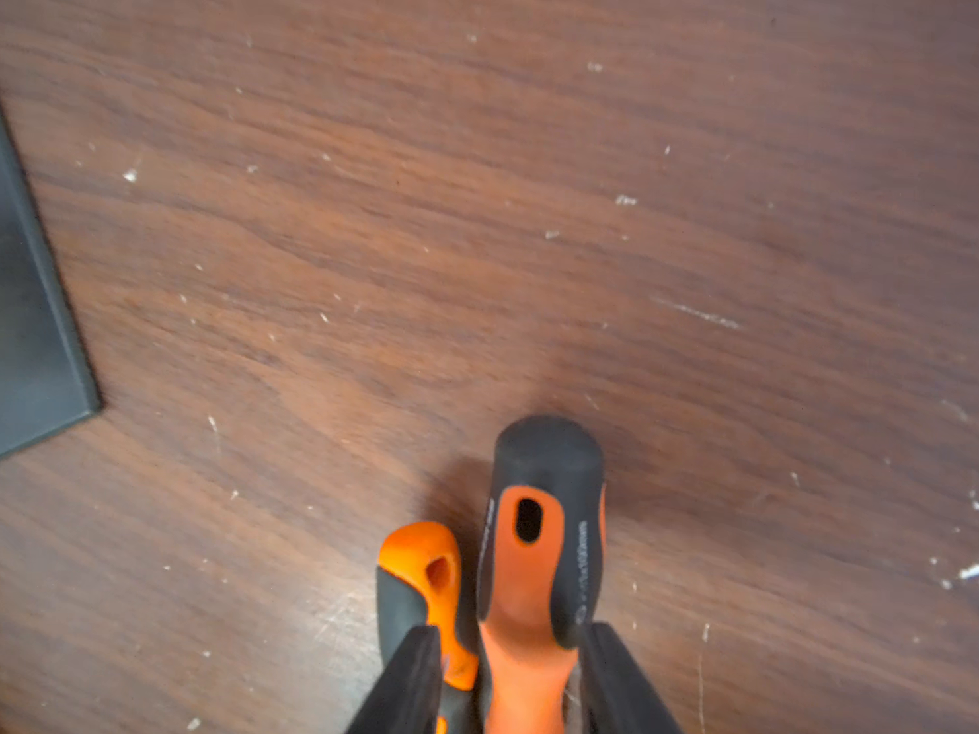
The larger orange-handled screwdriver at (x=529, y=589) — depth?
Maybe 10.1 centimeters.
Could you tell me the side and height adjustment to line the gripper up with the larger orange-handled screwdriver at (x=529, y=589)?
0.4 centimeters right and 0.7 centimeters up in the tool frame.
